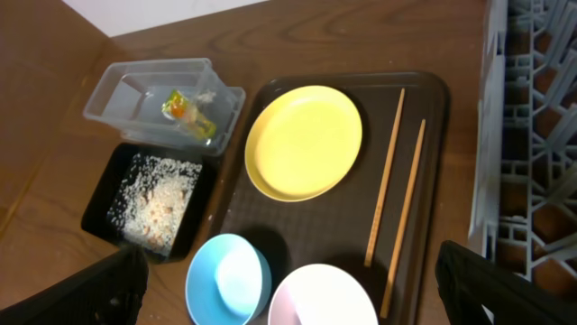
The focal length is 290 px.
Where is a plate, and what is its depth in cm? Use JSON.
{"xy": [305, 135], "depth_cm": 44.4}
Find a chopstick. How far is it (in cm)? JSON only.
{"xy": [421, 131], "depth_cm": 36.5}
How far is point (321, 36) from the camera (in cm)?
51.6
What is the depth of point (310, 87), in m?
0.460
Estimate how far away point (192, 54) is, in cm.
68.6
